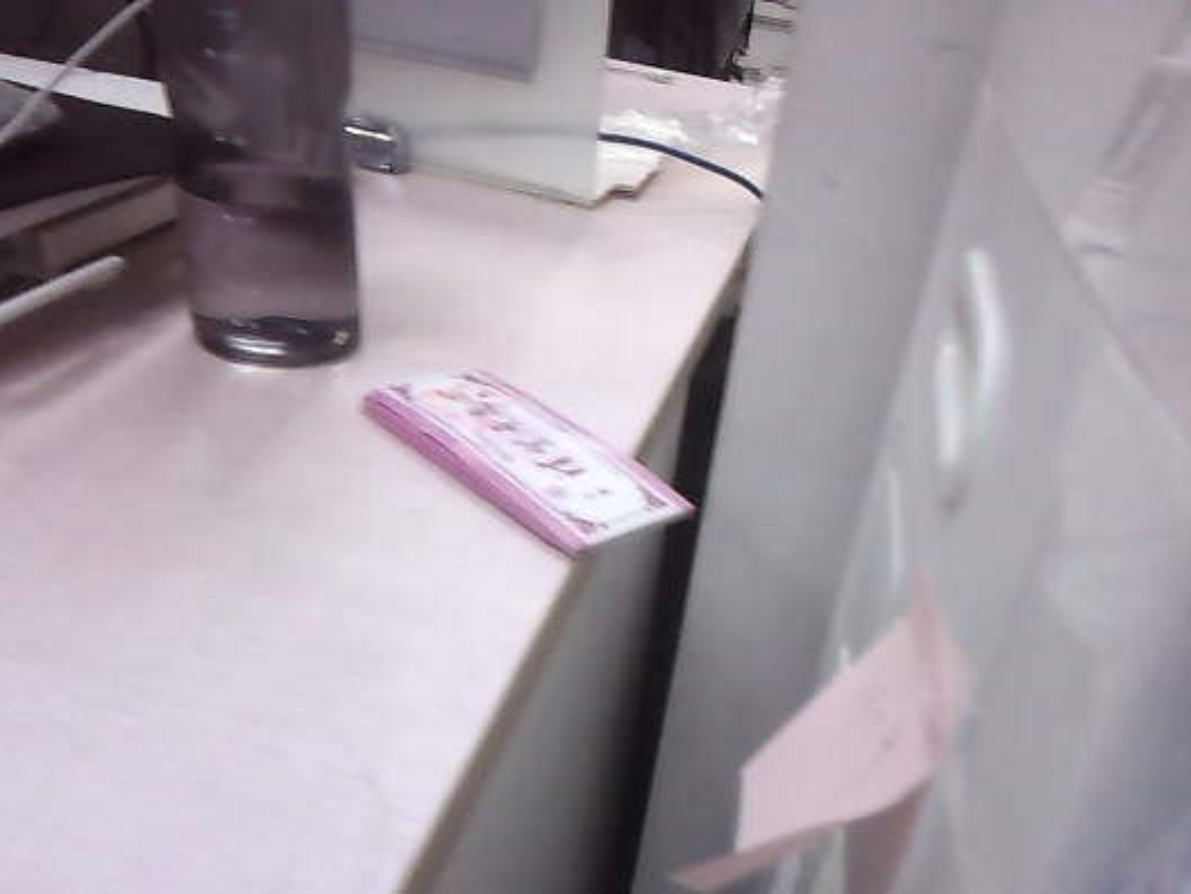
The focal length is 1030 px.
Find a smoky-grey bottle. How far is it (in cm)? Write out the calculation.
Position in the image: (255, 69)
Endpoints: (181, 184), (348, 178)
Size in pixels = sqrt((348 - 181)^2 + (184 - 178)^2) = 167 px
Actual size ≈ 6.5 cm
Distance = focal length * actual size / size in pixels = 1030 * 6.5 / 167 = 40.1 cm
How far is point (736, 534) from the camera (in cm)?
46.1
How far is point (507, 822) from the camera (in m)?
0.319
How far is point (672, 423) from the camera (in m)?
0.510
